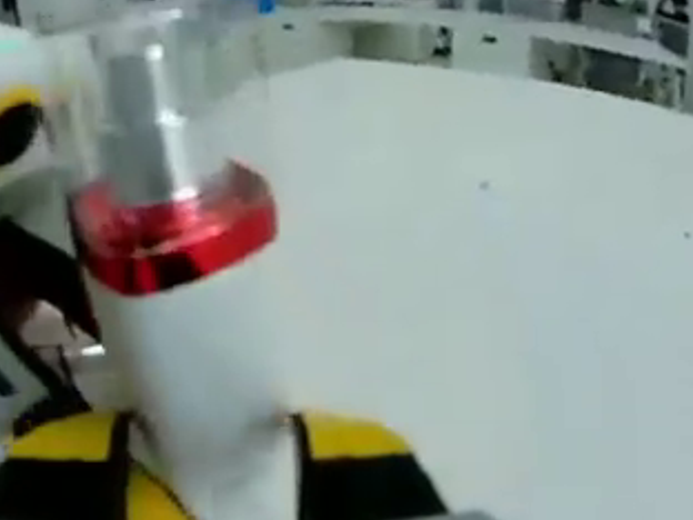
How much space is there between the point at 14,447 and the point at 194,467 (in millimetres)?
47

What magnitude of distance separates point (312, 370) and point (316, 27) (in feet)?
8.024

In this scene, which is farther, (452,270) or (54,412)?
(452,270)

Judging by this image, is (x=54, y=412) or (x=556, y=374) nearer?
(x=54, y=412)

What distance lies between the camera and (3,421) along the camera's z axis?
10.2 cm

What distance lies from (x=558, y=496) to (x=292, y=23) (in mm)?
2602

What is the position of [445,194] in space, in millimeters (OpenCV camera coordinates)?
(87, -54, 393)

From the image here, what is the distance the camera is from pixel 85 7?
3247 millimetres

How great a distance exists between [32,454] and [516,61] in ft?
7.247

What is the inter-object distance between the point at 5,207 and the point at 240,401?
98mm

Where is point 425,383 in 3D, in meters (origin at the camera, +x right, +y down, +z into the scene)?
(0.040, 0.059, 0.219)

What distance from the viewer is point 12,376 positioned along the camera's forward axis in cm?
10.5

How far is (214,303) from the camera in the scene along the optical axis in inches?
3.49

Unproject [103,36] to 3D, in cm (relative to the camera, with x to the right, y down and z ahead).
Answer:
(-4.2, -4.0, 6.8)

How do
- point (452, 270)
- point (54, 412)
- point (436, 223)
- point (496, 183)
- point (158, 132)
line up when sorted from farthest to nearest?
1. point (496, 183)
2. point (436, 223)
3. point (452, 270)
4. point (54, 412)
5. point (158, 132)

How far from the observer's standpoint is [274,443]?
11.8 centimetres

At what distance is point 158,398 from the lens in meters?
0.094

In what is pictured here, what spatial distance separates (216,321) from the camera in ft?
0.298

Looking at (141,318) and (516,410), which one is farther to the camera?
(516,410)

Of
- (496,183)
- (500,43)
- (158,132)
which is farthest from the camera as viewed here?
(500,43)

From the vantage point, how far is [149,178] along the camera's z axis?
0.079m

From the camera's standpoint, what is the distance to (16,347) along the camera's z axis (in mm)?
110

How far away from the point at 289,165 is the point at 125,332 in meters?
0.376
